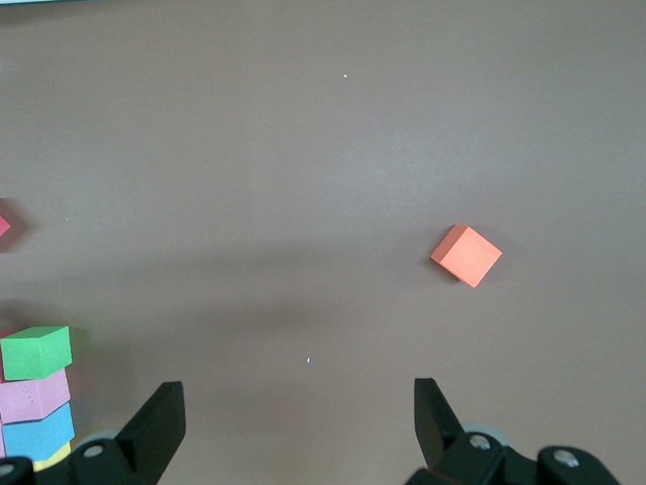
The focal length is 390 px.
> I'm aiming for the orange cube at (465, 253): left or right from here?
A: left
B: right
B
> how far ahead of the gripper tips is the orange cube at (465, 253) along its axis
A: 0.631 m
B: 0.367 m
B
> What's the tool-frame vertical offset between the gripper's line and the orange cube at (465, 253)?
0.005 m up
